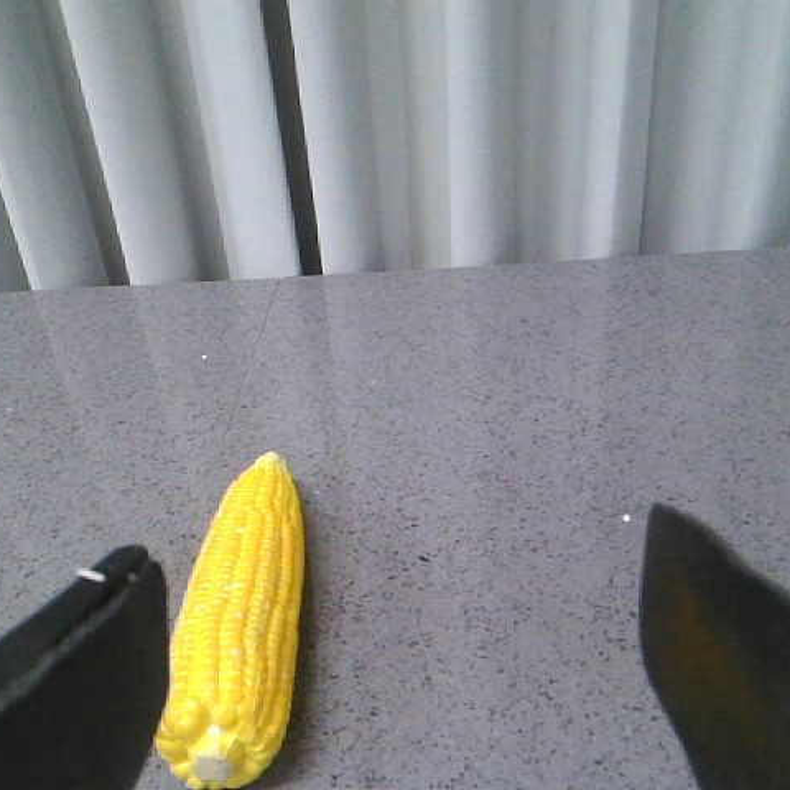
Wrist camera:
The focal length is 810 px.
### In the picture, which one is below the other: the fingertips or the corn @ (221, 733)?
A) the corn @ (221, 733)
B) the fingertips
A

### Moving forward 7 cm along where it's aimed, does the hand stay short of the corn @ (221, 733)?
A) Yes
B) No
A

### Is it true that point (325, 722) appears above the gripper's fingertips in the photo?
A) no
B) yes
A

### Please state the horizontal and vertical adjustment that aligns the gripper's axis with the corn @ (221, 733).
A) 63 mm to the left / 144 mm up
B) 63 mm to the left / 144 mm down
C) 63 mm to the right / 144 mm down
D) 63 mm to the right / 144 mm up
B

